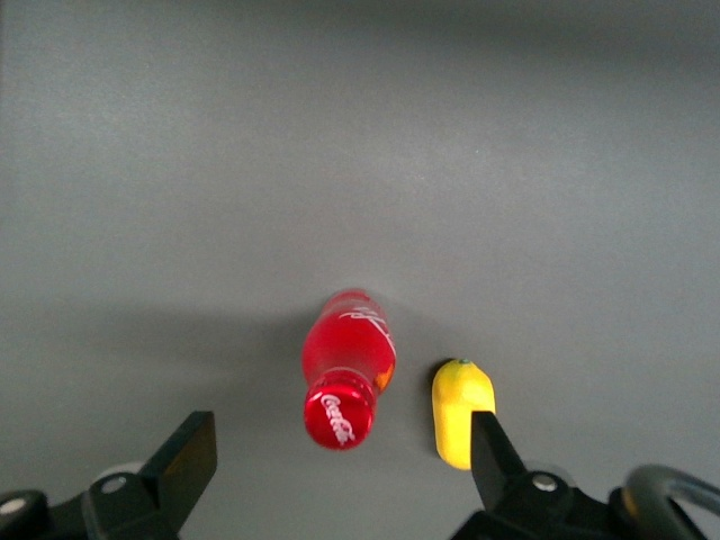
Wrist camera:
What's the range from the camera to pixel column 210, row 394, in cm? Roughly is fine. 35 cm
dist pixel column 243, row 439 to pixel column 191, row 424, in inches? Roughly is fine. 10 in
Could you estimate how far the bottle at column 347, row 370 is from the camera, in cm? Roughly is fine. 17 cm
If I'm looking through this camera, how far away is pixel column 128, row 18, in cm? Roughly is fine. 32 cm
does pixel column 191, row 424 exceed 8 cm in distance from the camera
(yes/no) yes
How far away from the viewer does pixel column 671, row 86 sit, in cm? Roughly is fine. 33 cm
